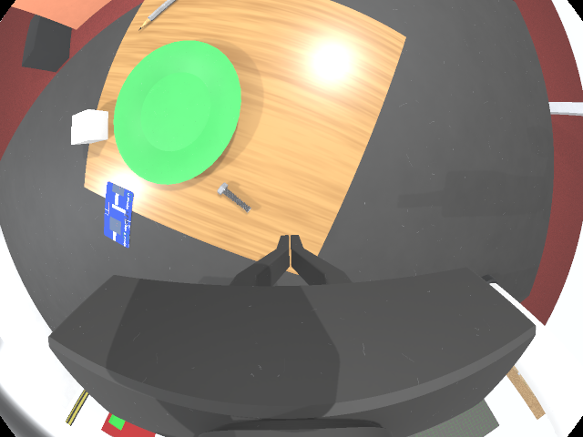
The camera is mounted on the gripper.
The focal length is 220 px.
camera depth of the bolt located at (232, 197) (m): 0.227
closer to viewer the cube located at (89, 127) vs the card located at (117, 213): cube
the spot at (239, 76) distance from lens (m): 0.196
the spot at (394, 239) z-depth (m): 0.257
Euclidean the plate located at (177, 112)–the card located at (117, 213) (m): 0.163
lens-to-plate located at (177, 112) distance (m): 0.201
distance camera to the spot at (86, 127) (m): 0.164
the spot at (89, 209) behind the spot at (160, 124) (depth) (m): 0.031
